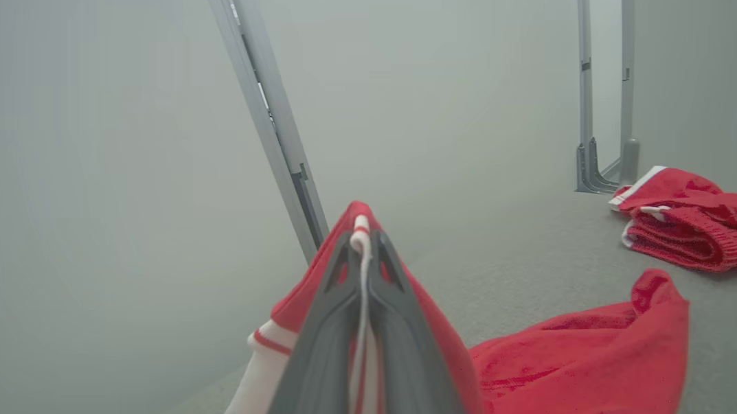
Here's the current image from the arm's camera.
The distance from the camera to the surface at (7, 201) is 41.6 cm.
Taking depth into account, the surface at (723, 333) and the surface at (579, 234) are 19.0 cm apart.
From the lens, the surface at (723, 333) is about 25.7 cm away.
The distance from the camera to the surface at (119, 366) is 52.6 cm.
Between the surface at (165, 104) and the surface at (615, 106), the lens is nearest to the surface at (165, 104).
